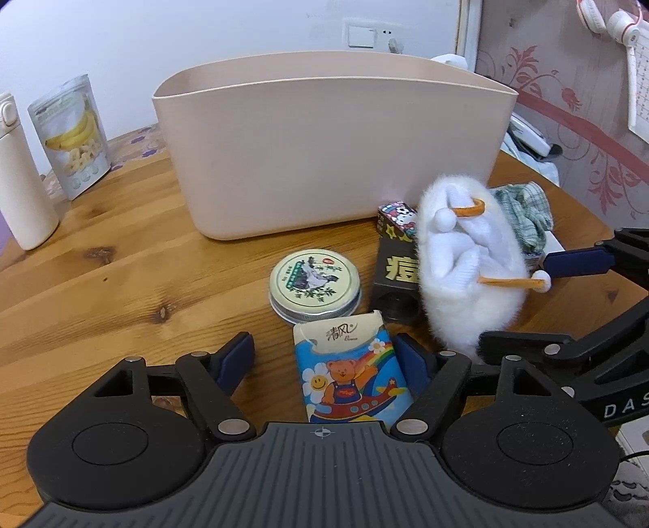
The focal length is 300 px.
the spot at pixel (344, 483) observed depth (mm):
44
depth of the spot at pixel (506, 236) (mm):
148
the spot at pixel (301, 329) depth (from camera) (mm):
141
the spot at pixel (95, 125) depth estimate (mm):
303
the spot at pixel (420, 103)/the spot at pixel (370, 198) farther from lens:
spot at pixel (370, 198)
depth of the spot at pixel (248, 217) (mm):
205
